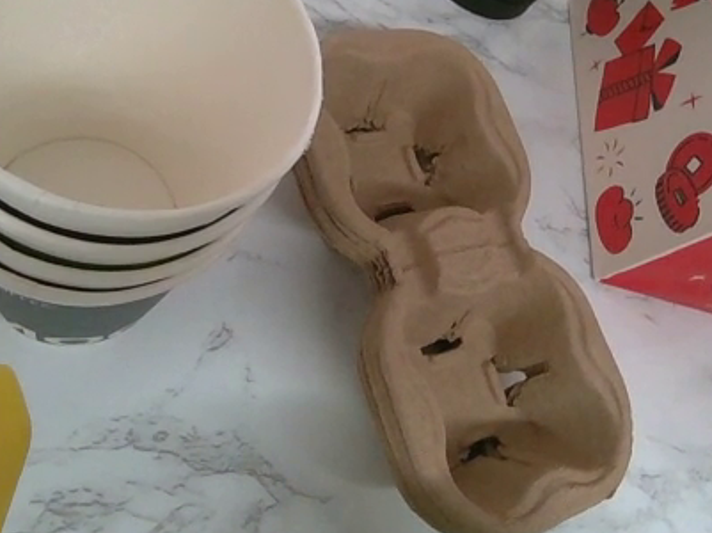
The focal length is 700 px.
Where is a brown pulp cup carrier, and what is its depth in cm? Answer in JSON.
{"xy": [496, 389], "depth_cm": 30.5}
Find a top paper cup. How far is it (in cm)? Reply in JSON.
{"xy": [109, 55], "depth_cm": 19.6}
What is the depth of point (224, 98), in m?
0.20
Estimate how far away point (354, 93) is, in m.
0.32
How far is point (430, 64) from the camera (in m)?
0.33
